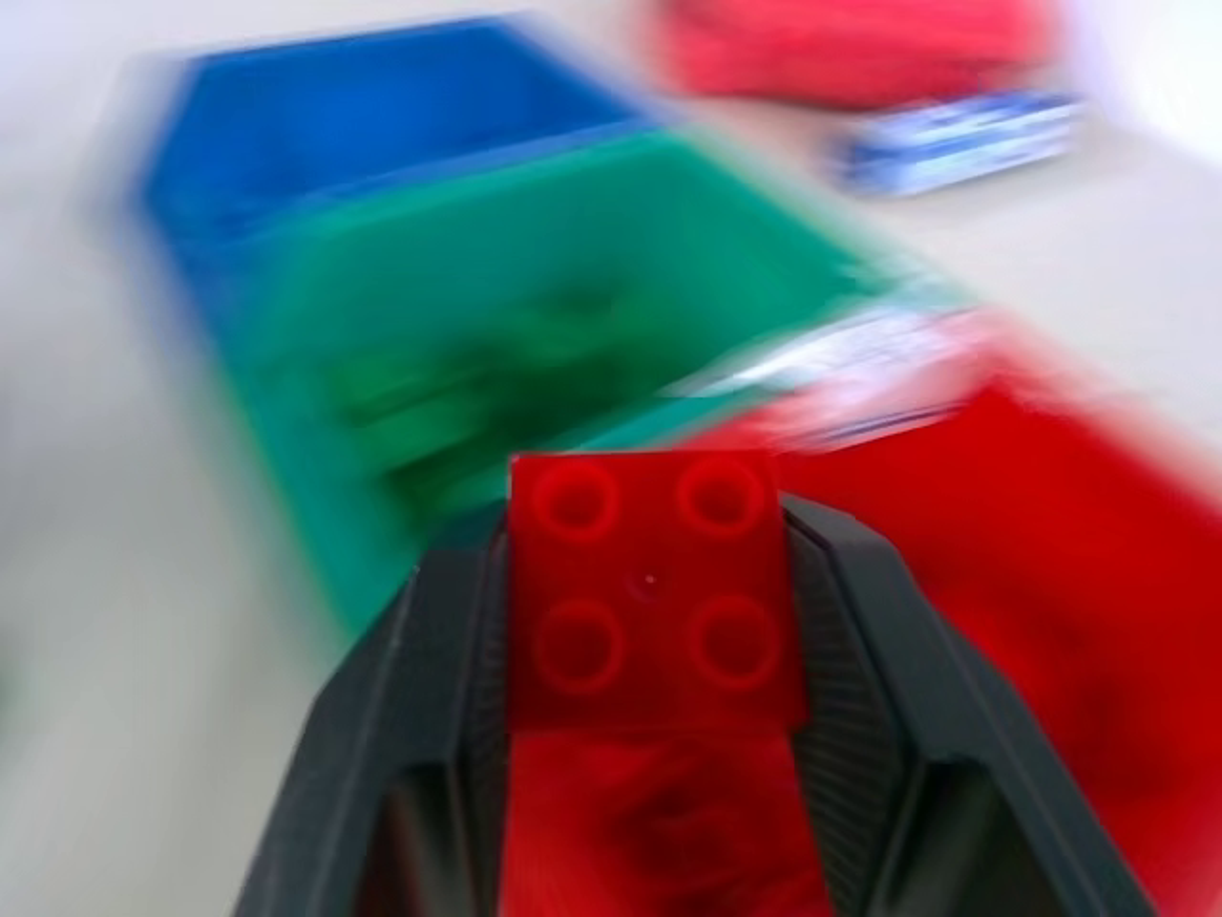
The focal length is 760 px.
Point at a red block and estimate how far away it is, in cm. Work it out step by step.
Location: (652, 606)
Edges: (654, 453), (656, 729)
Span in the image = sqrt((656 - 654)^2 + (729 - 453)^2) = 276 px
Physical span ≈ 3.0 cm
Distance = focal length * physical span / span in the image = 760 * 3.0 / 276 = 8.3 cm
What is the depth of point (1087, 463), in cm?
18.4
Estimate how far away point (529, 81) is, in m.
0.316
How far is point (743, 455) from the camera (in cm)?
8.6
